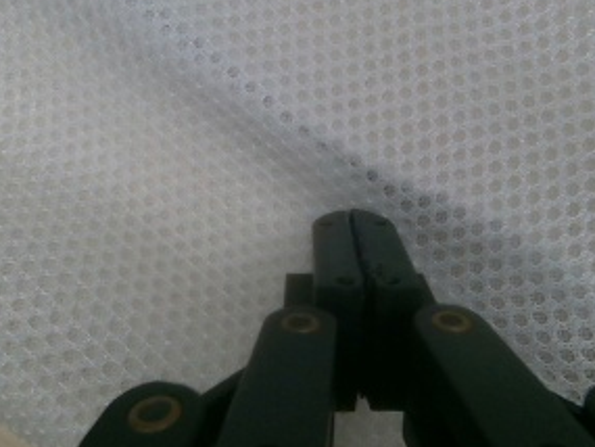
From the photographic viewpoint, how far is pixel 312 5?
0.403ft

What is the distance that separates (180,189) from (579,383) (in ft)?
0.366

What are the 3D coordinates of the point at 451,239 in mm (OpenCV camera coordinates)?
(41, 4, 119)

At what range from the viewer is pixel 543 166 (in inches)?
4.56

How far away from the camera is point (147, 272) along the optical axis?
123mm

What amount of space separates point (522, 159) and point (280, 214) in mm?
66

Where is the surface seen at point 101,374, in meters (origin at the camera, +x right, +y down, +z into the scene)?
(-0.049, 0.038, 0.115)

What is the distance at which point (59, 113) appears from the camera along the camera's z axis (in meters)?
0.135

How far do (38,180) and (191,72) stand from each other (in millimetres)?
54

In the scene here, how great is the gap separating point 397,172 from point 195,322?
0.067 m

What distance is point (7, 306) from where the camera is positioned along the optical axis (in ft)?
0.392

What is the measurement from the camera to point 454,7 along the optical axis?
0.383 ft

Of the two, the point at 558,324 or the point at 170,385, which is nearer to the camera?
the point at 170,385

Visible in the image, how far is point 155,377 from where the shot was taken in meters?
0.115

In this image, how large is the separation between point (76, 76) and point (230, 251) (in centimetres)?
7.2

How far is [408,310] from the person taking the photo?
7.8cm

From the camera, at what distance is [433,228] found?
12.0 cm

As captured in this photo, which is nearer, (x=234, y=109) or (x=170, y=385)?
(x=170, y=385)

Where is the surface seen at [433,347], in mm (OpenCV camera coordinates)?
(19, 18, 64)

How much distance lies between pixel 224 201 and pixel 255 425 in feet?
0.272
